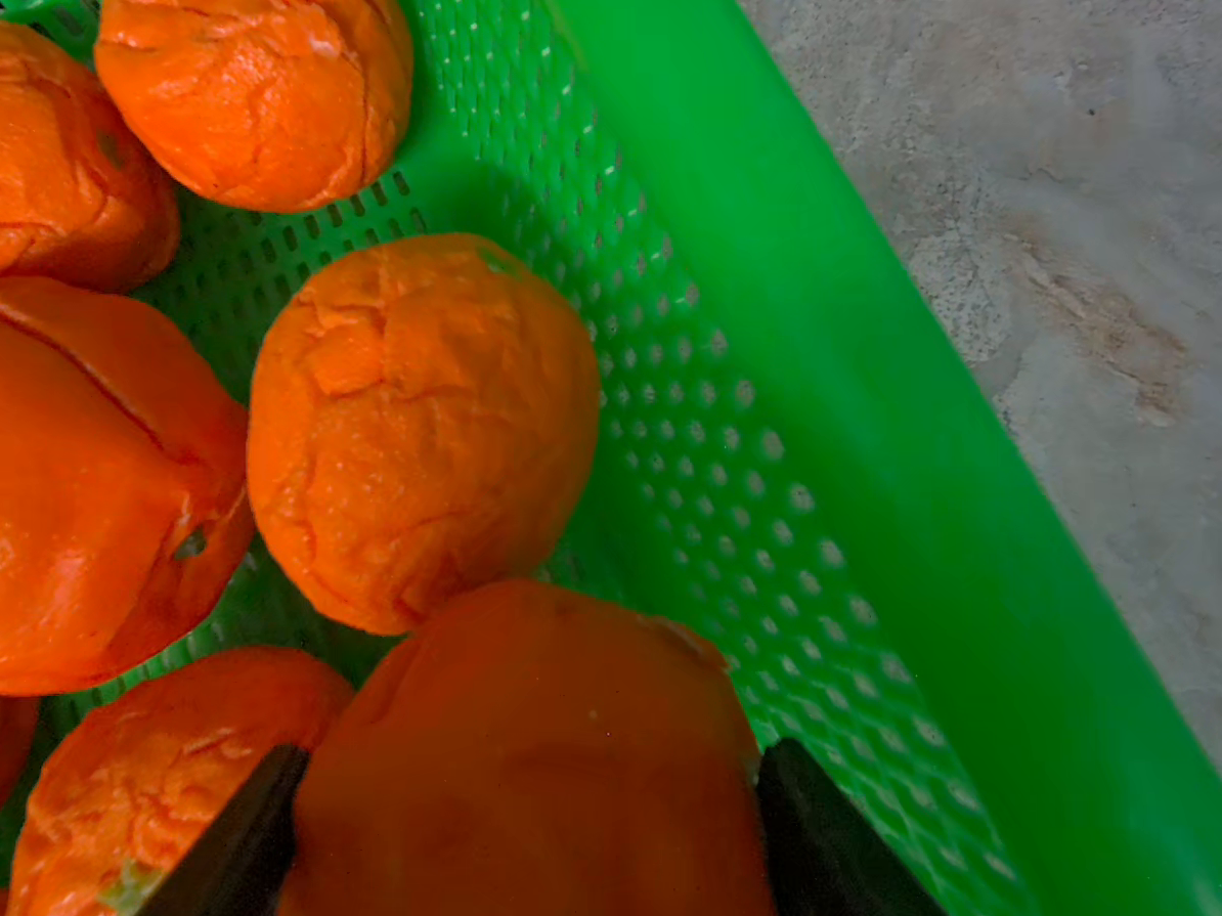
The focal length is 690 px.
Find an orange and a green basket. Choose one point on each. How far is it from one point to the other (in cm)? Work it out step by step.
Orange: at (256, 37), depth ≈ 13.6 cm
Green basket: at (816, 506), depth ≈ 8.9 cm
Offset across the image ≈ 12.0 cm
Depth offset = 13.6 − 8.9 = 4.7 cm
Straight-line distance = √(offset across the image² + depth offset²) = √(12.0² + 4.7²) = 12.9 cm
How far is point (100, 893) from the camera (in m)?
0.104
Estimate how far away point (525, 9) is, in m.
0.104
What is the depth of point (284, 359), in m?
0.108
